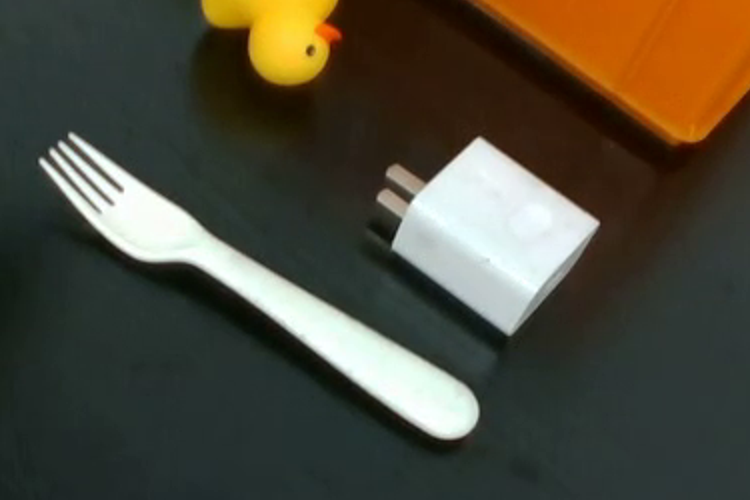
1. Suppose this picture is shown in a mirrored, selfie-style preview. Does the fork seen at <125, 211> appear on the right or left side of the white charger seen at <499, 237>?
right
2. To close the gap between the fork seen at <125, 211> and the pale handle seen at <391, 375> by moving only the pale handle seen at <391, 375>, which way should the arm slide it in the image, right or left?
left
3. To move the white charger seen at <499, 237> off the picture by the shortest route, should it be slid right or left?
right
